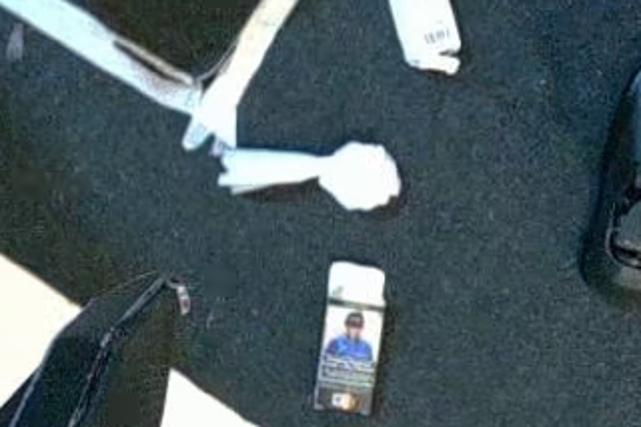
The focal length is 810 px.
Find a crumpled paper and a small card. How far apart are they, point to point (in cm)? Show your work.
Crumpled paper: pixel (347, 173), depth ~ 63.8 cm
Small card: pixel (355, 343), depth ~ 67.3 cm
Difference in the image plane ~ 14.0 cm
Depth difference = 67.3 - 63.8 = 3.5 cm
Straight-line distance = sqrt(difference in the image plane**2 + depth difference**2) = sqrt(14.0**2 + 3.5**2) = 14.4 cm
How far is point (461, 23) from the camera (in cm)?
63.8
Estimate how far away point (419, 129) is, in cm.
65.4
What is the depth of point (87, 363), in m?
0.081
